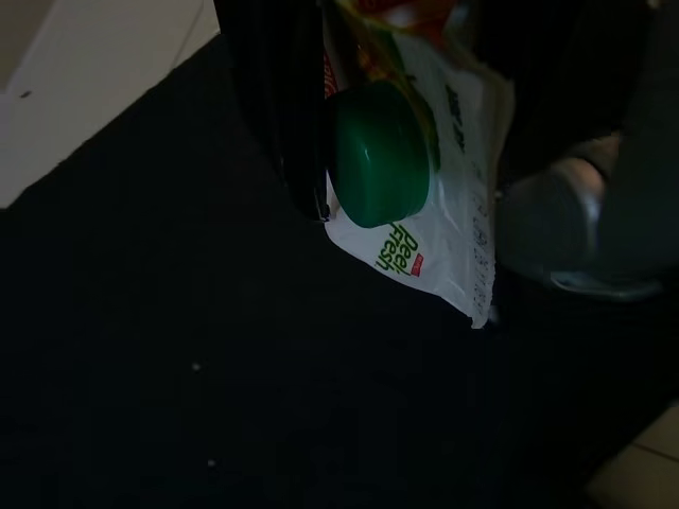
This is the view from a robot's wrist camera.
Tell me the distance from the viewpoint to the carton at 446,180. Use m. 0.078 m
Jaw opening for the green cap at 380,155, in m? 0.021 m
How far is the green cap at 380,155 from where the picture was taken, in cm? 7.6 cm
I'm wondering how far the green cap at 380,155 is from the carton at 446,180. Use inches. 0.5 in
